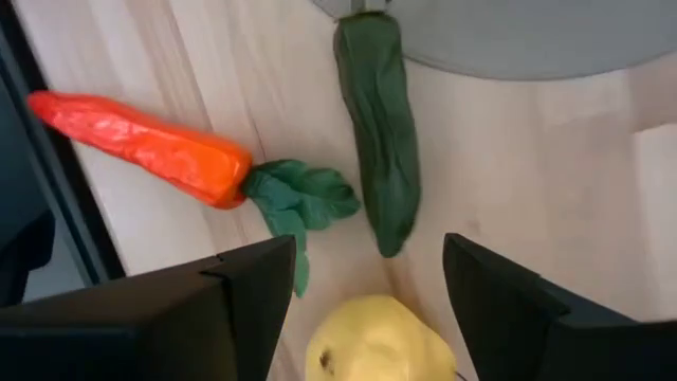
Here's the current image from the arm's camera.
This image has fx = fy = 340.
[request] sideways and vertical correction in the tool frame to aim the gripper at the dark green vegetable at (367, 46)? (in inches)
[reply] It's 0.1 in right and 2.5 in up in the gripper's frame.
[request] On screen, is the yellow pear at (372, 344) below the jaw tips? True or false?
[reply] True.
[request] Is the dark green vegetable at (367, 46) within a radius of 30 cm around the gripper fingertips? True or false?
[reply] True
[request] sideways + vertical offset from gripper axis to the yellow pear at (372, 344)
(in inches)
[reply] In the gripper's own frame, pointing the fingers straight at the yellow pear at (372, 344) calls for a shift of 0.3 in right and 3.4 in down.
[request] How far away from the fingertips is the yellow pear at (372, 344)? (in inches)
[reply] Estimated at 4.0 in.
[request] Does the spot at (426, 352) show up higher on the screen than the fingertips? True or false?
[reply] False.
